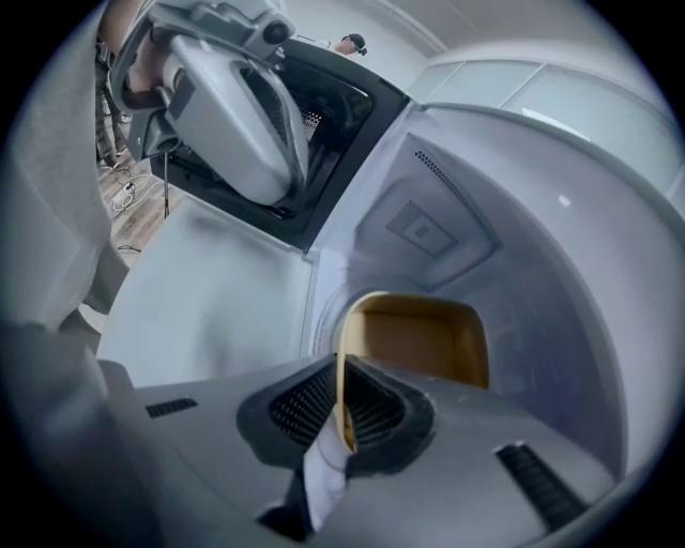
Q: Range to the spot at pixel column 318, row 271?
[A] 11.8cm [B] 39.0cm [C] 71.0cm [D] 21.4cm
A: D
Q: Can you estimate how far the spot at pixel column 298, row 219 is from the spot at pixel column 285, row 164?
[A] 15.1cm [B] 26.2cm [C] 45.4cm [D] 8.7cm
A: A
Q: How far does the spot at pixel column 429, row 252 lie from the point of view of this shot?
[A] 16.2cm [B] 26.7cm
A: B
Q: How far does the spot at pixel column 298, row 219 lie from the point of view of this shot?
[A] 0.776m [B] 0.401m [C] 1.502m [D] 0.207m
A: D
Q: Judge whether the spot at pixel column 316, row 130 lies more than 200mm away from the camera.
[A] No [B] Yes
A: A
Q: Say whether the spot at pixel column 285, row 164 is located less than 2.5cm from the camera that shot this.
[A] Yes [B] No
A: B
